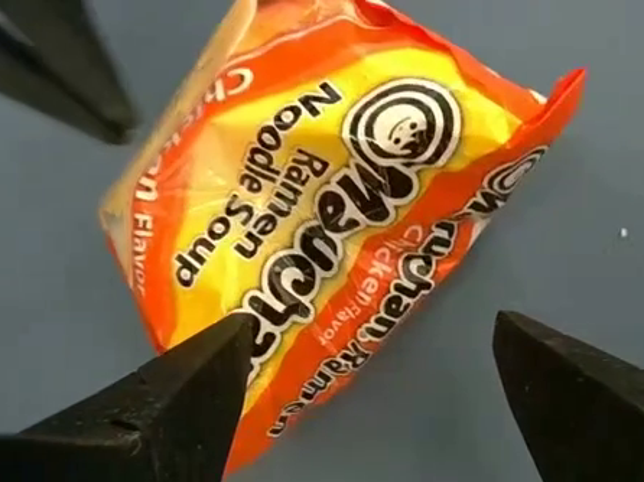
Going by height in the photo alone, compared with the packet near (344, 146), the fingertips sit lower.
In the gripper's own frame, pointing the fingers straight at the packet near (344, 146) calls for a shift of 0.9 cm left and 4.2 cm up.
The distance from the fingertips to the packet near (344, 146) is 4.5 cm.
